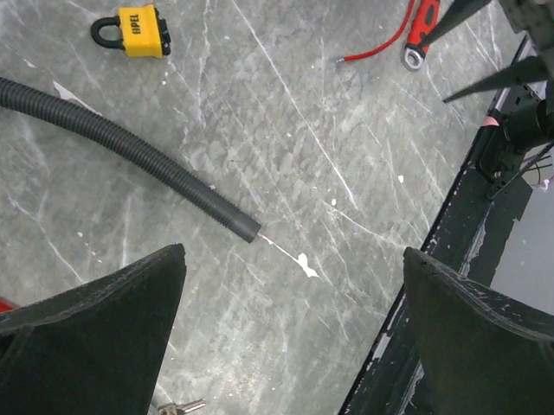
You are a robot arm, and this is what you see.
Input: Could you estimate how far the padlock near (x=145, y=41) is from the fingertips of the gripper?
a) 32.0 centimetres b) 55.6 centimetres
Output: a
